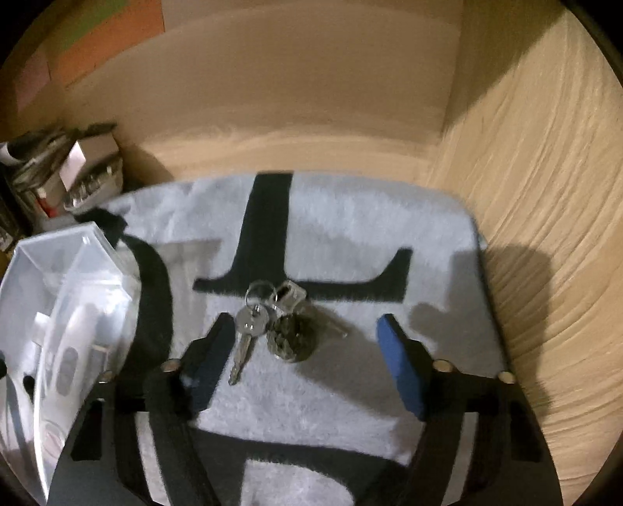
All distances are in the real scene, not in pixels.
Straight-line distance, the point at <335, 145> to the point at <386, 386>? A rough figure will do.
Answer:
Roughly 26cm.
depth from camera for the point at <335, 145>
A rough figure will do.
Answer:
Roughly 26cm.
does the point at <479, 170> sit closer to the lens than the point at <248, 188> does
Answer:
Yes.
Pick the farther one: the point at <353, 252> or the point at <386, 386>.
Answer:
The point at <353, 252>.
How far into the scene is the point at <368, 426>, counting from the camera? A rough figure will do.
Answer:
Roughly 12cm.
How far would I have to move to get from the point at <353, 252> to the point at <333, 81> in a straight line? A rough figure will do.
Answer:
Roughly 18cm.
What is the distance between the camera and the point at <333, 81>? A rough figure will do.
Answer:
Roughly 20cm.
